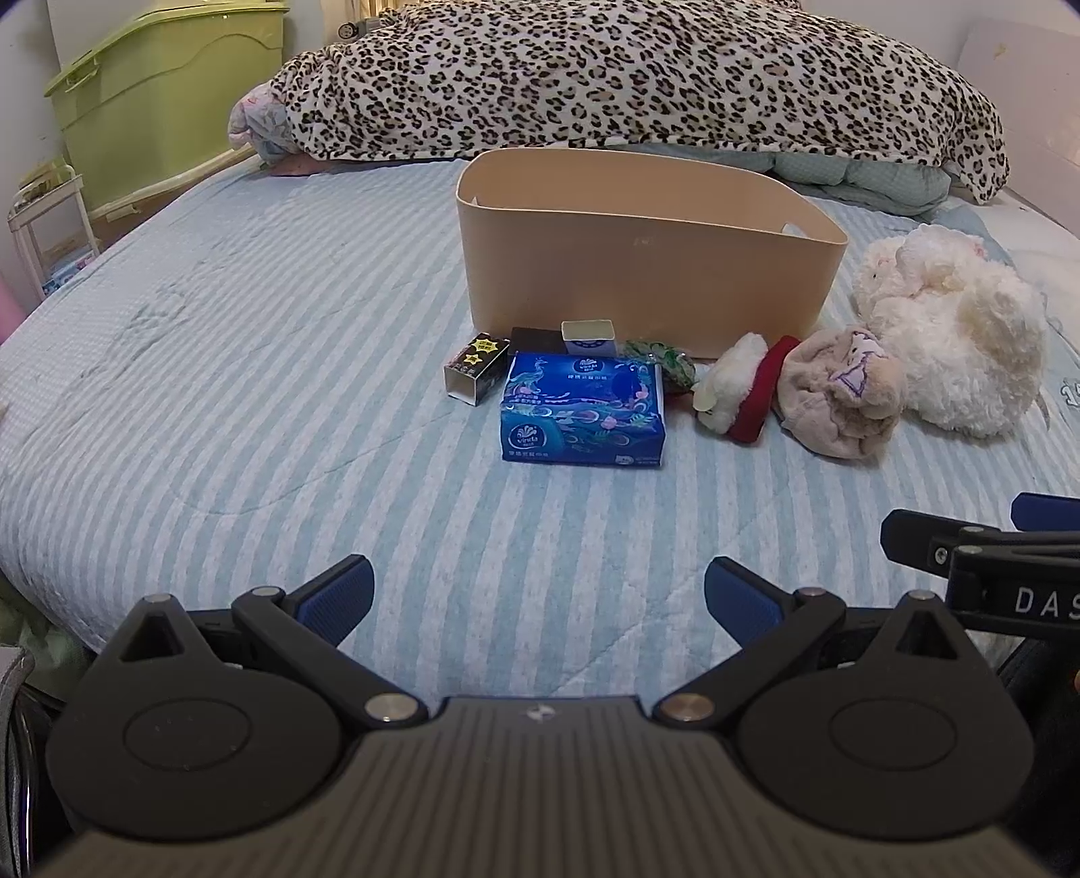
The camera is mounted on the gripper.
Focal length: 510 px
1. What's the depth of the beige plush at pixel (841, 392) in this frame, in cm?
Around 26.4 centimeters.
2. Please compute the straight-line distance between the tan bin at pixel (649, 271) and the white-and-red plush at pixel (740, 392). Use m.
Around 0.099 meters.
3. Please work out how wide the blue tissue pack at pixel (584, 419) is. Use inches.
Around 3.6 inches.
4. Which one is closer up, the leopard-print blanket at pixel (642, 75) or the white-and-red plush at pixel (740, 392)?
The white-and-red plush.
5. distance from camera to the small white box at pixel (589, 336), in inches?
Around 11.9 inches.
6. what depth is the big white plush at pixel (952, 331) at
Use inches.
Around 11.5 inches.
